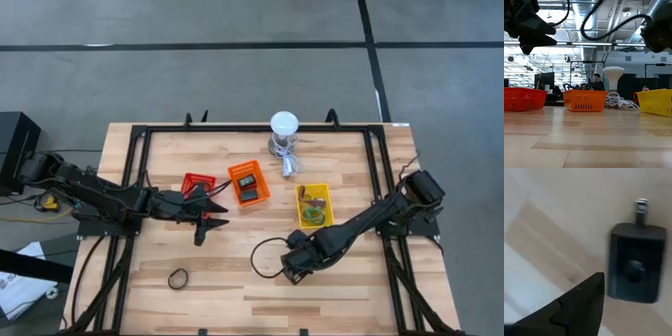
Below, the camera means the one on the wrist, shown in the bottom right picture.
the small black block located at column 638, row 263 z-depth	11.7 centimeters.
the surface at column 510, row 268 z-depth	17.9 centimeters.
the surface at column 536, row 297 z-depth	18.1 centimeters.
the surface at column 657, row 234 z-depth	11.7 centimeters.
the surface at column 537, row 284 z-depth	17.7 centimeters.
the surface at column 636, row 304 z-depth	15.8 centimeters.
